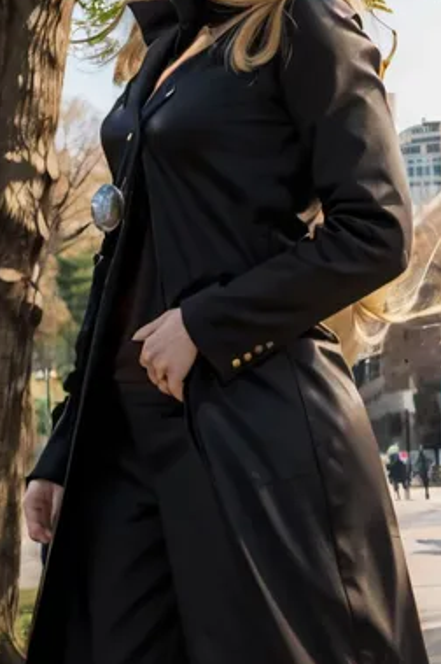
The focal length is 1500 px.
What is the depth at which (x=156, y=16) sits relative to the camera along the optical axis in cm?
245

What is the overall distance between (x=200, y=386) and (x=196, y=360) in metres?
0.04

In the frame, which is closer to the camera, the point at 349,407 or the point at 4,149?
the point at 349,407

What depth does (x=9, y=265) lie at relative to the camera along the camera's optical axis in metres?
7.51

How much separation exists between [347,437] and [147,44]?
0.84m

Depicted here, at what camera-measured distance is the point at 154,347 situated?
2.08m

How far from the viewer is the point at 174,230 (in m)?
2.15

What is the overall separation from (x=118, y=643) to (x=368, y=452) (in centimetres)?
44

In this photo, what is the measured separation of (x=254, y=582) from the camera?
1.99 metres

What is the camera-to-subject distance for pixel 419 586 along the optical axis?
1224 centimetres

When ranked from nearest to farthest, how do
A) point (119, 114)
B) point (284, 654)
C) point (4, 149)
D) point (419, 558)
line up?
point (284, 654), point (119, 114), point (4, 149), point (419, 558)

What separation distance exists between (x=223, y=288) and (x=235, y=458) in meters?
0.23

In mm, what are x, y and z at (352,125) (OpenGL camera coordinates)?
(185, 289, -2096)

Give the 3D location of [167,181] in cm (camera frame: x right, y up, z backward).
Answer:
(-8, 22, -217)

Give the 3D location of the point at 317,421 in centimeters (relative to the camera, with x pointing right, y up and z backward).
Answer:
(13, -12, -206)

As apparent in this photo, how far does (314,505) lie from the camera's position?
202cm

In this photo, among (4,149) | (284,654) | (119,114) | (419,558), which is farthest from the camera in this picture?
(419,558)

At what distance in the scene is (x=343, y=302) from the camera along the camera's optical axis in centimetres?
210

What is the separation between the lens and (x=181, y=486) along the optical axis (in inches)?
81.5

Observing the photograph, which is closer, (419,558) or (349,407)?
(349,407)

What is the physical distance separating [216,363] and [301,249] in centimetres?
20

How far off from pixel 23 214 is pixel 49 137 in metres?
0.45

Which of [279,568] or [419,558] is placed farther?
[419,558]
